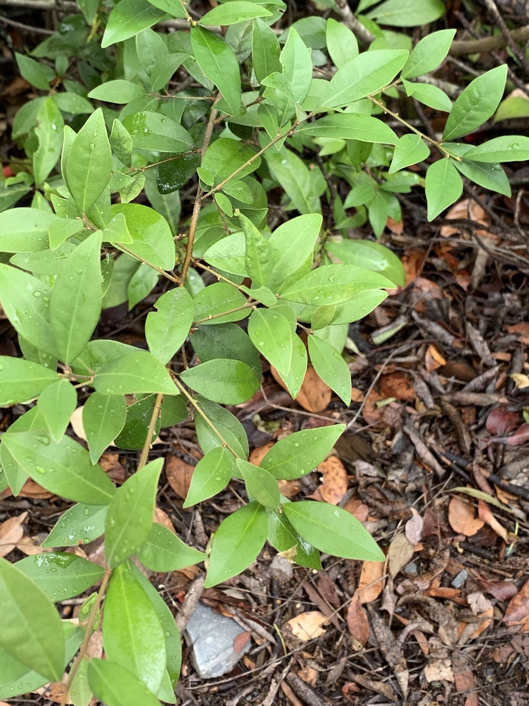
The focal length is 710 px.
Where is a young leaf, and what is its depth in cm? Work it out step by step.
Pixel: (133, 628)
Endpoints: (139, 488), (152, 692)
Size in pixels = sqrt((152 - 139)**2 + (692 - 488)**2) = 204 px
Real size ~ 9.4 cm
Depth = focal length * real size / size in pixels = 710 * 9.4 / 204 = 32.7 cm
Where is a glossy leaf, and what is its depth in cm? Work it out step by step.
Pixel: (132, 513)
Endpoints: (111, 567), (157, 458)
Size in pixels = sqrt((157 - 111)**2 + (567 - 458)**2) = 118 px
Real size ~ 5.4 cm
Depth = focal length * real size / size in pixels = 710 * 5.4 / 118 = 32.5 cm
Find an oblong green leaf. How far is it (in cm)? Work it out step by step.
Pixel: (333, 530)
Endpoints: (283, 505), (385, 557)
Size in pixels = sqrt((385 - 283)**2 + (557 - 505)**2) = 114 px
Real size ~ 6.0 cm
Depth = focal length * real size / size in pixels = 710 * 6.0 / 114 = 37.4 cm
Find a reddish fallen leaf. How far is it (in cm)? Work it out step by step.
Pixel: (358, 621)
Endpoints: (355, 591), (362, 646)
Size in pixels = sqrt((362 - 355)**2 + (646 - 591)**2) = 55 px
Real size ~ 5.1 cm
Depth = focal length * real size / size in pixels = 710 * 5.1 / 55 = 65.8 cm
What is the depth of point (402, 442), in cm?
73.1
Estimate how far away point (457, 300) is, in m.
0.824
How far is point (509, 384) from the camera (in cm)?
76.0
